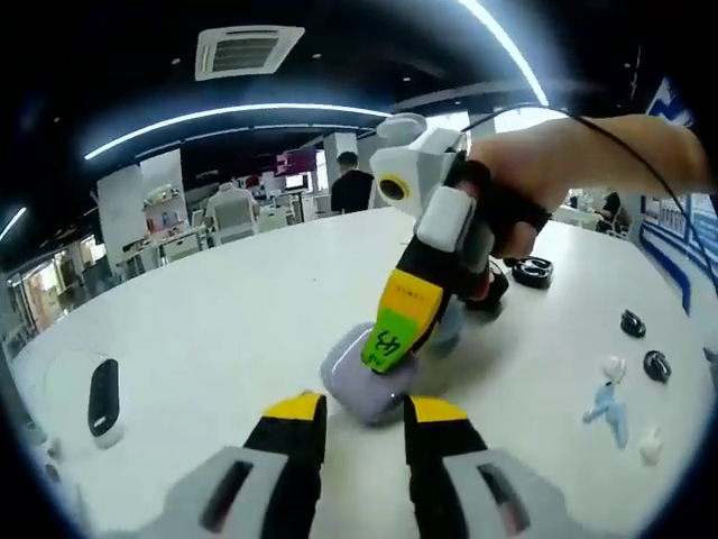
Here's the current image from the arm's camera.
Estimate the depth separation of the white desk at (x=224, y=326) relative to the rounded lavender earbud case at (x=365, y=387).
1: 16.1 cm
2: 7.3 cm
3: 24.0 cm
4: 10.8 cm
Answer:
4
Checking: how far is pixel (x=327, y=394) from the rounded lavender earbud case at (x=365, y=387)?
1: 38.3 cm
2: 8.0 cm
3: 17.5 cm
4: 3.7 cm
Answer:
4
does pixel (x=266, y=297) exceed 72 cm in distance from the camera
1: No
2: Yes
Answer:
1
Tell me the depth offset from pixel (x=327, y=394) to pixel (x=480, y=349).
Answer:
2.3 cm.
